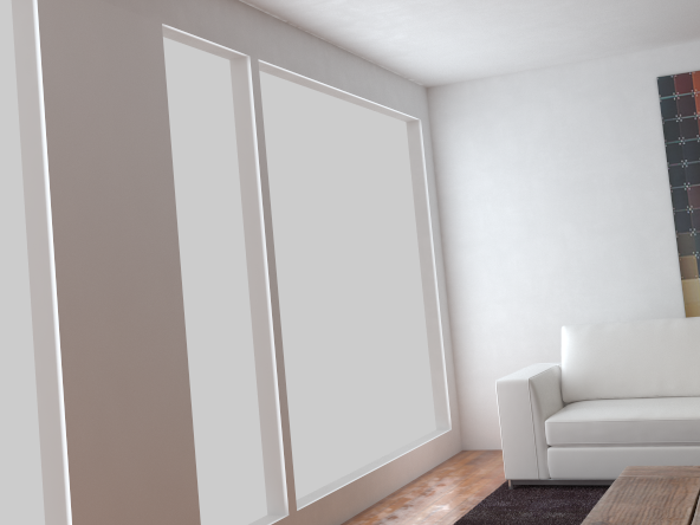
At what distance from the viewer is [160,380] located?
3.84 m

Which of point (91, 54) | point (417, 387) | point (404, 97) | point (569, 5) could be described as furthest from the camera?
point (417, 387)

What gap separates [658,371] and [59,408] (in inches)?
148

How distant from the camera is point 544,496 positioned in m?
5.52

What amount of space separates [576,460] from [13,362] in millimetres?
4515

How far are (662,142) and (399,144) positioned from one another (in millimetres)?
2592

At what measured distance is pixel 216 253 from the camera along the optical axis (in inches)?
346

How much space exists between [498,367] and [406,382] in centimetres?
156

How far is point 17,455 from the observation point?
7834mm

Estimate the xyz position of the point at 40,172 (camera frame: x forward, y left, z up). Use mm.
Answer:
(3329, 1005, 293)

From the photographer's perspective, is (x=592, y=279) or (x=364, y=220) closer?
(x=592, y=279)

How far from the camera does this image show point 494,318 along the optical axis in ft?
23.7

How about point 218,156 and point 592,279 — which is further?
point 218,156

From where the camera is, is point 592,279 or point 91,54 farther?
point 592,279

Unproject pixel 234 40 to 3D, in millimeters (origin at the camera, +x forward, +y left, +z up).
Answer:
(4659, 518, 999)

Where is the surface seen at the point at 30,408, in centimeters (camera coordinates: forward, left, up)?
(799, 247, -113)

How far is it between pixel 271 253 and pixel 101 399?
1493mm

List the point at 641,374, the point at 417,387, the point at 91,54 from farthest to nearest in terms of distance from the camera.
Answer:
the point at 417,387
the point at 641,374
the point at 91,54

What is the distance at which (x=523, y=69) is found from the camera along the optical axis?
7.06 m

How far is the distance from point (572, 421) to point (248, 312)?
374 centimetres

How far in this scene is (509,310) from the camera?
7.19 meters

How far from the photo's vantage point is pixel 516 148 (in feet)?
23.5

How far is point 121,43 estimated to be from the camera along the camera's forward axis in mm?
3782
